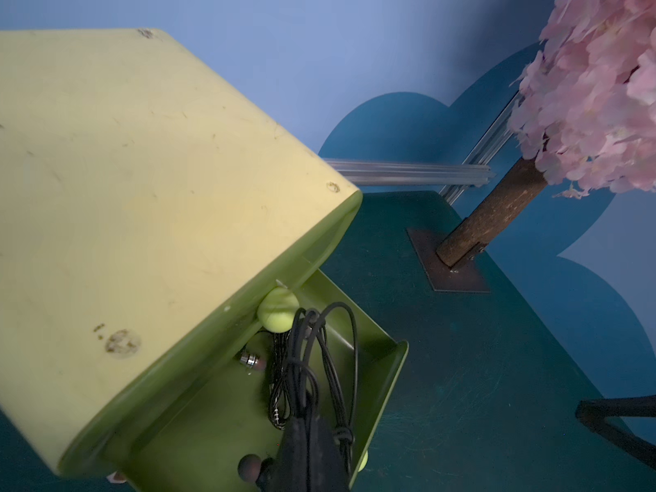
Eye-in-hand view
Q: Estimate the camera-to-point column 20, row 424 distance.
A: 7.1cm
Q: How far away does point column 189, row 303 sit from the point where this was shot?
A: 10.2cm
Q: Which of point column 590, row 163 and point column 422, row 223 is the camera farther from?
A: point column 422, row 223
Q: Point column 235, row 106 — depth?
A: 18.6cm
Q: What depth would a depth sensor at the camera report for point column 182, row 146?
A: 14.7cm
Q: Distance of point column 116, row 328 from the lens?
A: 8.8cm
